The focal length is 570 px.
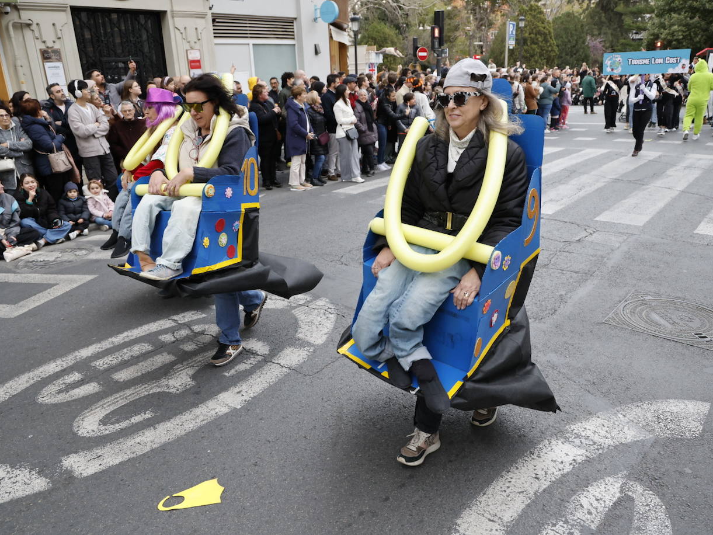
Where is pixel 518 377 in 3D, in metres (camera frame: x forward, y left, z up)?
(3.21, -0.90, -0.61)

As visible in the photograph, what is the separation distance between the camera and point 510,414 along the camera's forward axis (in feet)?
12.2

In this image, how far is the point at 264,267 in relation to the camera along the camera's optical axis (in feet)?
14.6

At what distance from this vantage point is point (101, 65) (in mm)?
14487

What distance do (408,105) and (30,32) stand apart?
343 inches

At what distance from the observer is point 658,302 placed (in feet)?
17.5

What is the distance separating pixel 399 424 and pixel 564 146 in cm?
1298

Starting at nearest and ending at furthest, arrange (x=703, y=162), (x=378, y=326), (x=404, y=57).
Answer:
(x=378, y=326), (x=703, y=162), (x=404, y=57)

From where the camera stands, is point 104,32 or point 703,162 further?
point 104,32

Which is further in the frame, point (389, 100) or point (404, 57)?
point (404, 57)

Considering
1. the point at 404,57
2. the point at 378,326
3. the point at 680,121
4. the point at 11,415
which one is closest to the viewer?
the point at 378,326

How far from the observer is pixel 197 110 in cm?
424

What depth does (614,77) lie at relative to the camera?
2359cm

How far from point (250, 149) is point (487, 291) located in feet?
7.82

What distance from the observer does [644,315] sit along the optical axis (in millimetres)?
5104

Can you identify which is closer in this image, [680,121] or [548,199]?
[548,199]

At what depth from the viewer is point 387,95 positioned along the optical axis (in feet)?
42.2

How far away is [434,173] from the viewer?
3.16m

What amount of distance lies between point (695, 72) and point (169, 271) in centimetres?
1479

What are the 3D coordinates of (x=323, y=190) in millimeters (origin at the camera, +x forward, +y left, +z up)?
(10962, 636, 1476)

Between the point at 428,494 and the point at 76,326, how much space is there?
3.70 meters

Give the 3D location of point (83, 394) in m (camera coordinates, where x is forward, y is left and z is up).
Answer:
(4.04, 1.93, -0.90)

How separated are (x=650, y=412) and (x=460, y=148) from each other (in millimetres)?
2108
